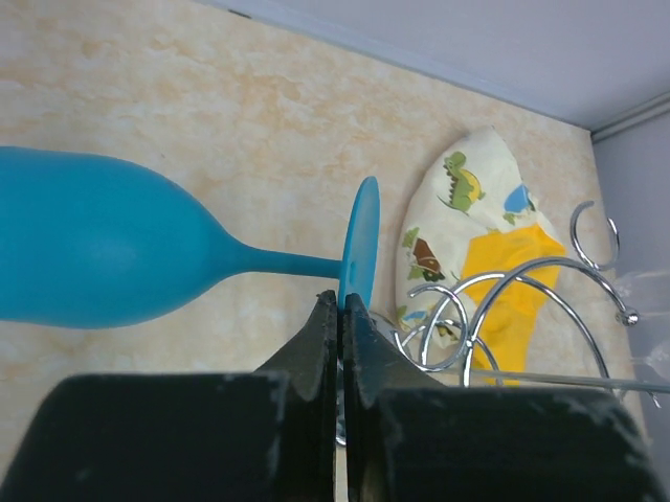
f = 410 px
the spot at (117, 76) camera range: 39 cm
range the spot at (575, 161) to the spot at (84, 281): 82 cm
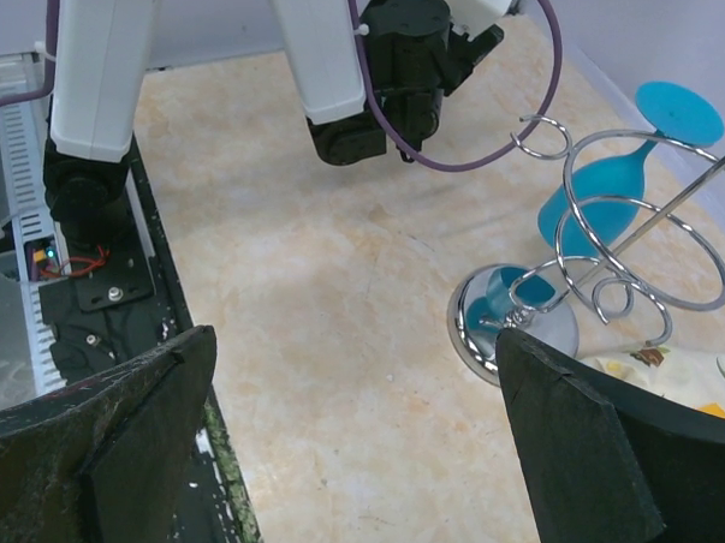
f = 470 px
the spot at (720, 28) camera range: 60 cm
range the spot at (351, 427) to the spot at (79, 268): 32 cm
